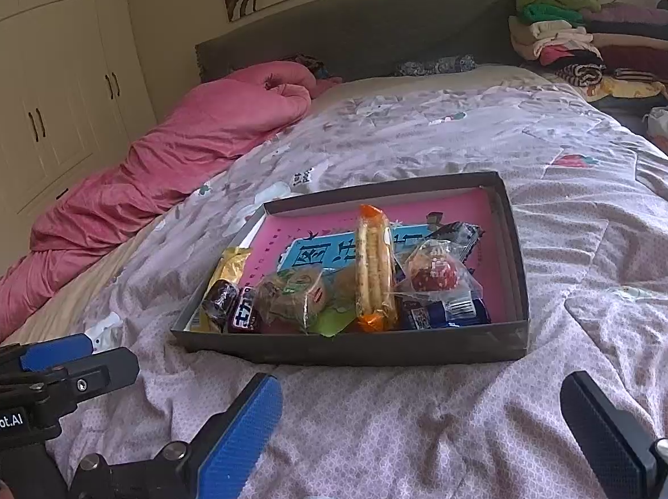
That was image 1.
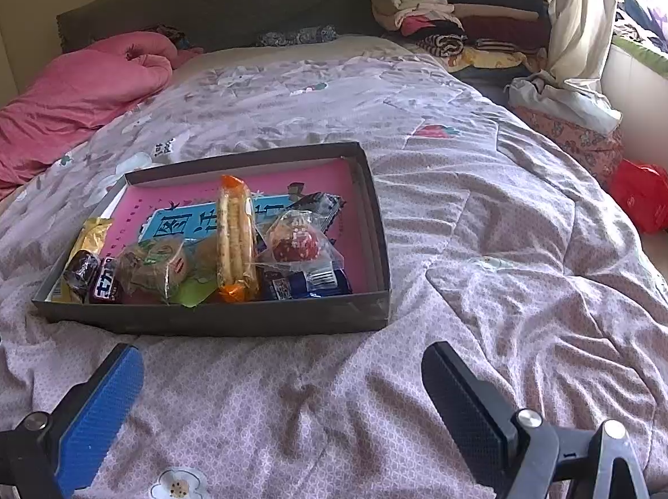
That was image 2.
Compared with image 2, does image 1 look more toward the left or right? Left
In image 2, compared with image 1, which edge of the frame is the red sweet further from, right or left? Right
